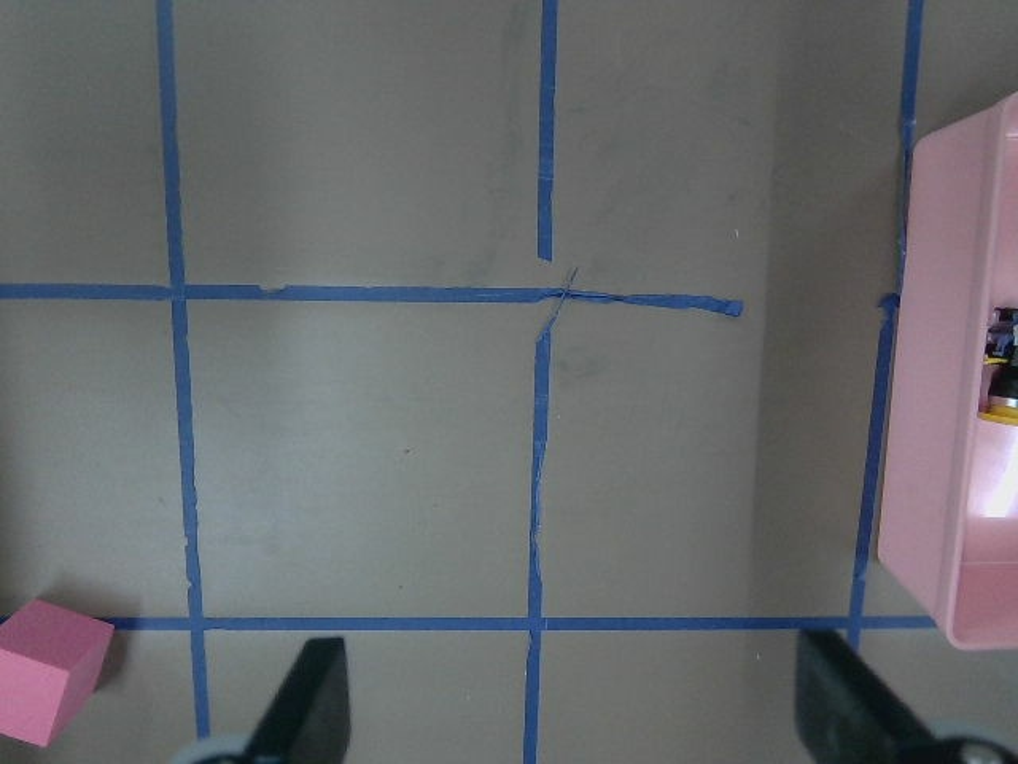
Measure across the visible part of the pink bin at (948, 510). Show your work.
True size ≈ 30.7 cm
Edge pixels: (948, 126), (948, 637)
Size in pixels = 637 - 126 = 511 px
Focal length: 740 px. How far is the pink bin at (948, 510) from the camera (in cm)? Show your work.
Distance = focal length × true size / size in pixels = 740 × 30.7 / 511 = 44.5 cm
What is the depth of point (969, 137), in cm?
42.4
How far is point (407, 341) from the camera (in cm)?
50.3
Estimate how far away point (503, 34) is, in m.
0.470
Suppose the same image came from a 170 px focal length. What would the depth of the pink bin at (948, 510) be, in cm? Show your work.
Distance = focal length × true size / size in pixels = 170 × 30.7 / 511 = 10.2 cm
